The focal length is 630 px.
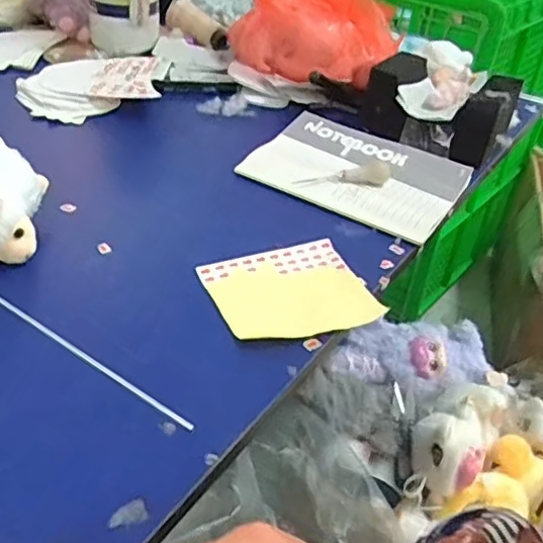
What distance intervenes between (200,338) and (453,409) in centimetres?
38.9

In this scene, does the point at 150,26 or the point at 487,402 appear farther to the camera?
the point at 150,26

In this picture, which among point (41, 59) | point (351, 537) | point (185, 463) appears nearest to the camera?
point (185, 463)

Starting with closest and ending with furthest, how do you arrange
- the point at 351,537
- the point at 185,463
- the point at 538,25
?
the point at 185,463 < the point at 351,537 < the point at 538,25

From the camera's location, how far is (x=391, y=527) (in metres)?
0.651

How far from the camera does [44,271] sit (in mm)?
480

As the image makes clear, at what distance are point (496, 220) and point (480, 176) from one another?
0.772 metres

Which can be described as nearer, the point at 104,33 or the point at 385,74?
the point at 385,74

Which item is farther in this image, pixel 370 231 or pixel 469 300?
pixel 469 300

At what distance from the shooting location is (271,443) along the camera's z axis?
714 millimetres

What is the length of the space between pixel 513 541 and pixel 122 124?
1.844 feet

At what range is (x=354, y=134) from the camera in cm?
67.9

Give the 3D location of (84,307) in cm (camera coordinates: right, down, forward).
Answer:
(-13.5, 2.6, 45.5)

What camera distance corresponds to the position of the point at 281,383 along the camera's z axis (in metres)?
0.422

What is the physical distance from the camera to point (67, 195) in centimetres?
56.4

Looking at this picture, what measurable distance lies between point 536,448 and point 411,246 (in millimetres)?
368

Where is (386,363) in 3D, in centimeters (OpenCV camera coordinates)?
(14.5, 11.5, 81.1)

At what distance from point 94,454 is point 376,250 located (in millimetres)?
293

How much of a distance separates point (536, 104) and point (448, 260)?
490 millimetres

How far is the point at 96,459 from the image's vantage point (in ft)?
1.190

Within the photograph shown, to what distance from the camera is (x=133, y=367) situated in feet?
1.358

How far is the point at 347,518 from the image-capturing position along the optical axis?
0.649 m

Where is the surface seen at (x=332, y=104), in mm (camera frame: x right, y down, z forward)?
(74, -205, 768)
